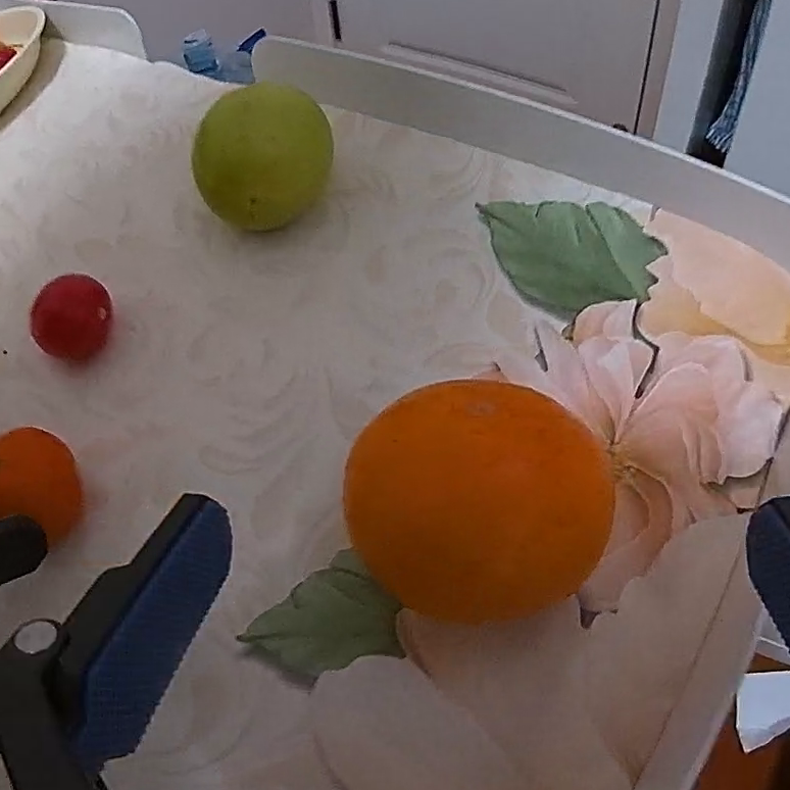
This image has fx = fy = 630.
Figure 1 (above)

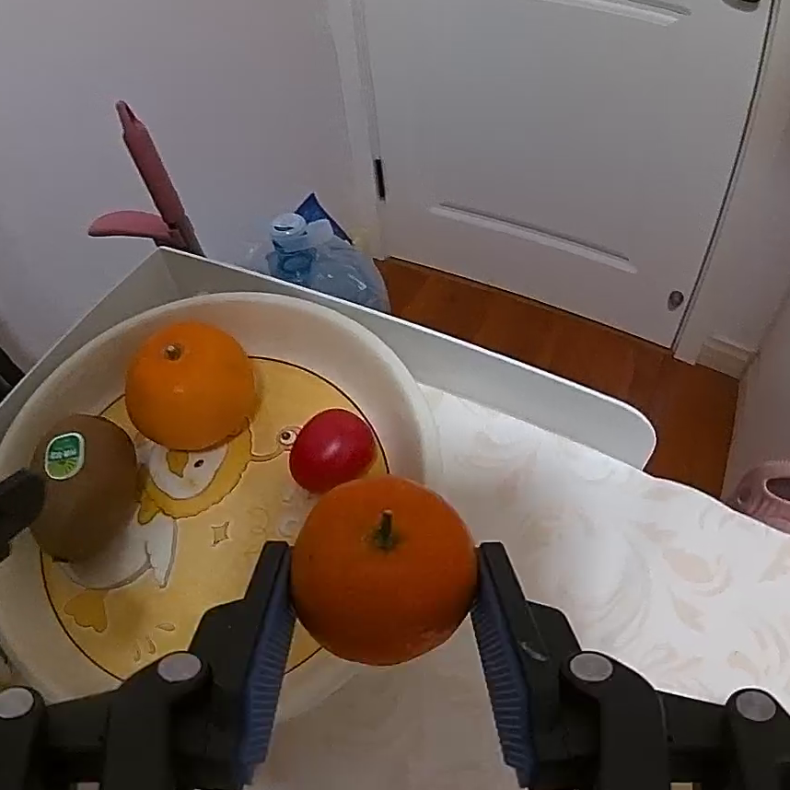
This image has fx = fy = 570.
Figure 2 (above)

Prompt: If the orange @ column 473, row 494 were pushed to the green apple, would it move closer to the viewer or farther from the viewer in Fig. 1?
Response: Farther.

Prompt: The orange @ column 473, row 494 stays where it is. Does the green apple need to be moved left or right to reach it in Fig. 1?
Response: Right.

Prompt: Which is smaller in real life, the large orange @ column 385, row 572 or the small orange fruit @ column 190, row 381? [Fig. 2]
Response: The large orange.

